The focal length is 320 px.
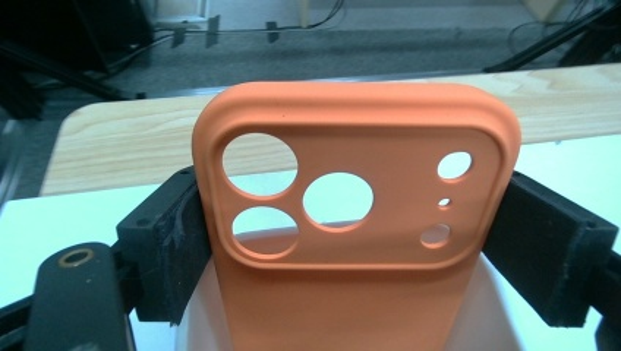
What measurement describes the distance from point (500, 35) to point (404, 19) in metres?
0.441

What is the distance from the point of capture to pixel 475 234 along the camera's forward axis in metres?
0.084

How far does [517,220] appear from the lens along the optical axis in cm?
7.7

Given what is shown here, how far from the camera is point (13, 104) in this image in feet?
3.254

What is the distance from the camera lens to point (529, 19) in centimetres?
152.9

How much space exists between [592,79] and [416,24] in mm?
1317

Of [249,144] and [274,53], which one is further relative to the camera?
[274,53]

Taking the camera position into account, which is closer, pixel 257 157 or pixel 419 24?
pixel 257 157

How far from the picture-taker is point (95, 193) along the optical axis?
0.216m

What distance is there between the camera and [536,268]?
0.072 metres

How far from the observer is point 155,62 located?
1.240 metres

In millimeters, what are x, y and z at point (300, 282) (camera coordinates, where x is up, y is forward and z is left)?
(-30, 89, 3)

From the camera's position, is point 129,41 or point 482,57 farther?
point 482,57

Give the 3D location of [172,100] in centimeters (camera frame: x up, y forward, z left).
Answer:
(6.8, 28.5, 12.4)

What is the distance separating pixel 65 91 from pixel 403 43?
1.341m

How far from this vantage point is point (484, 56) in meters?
1.377

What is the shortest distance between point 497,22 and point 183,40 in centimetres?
144.4
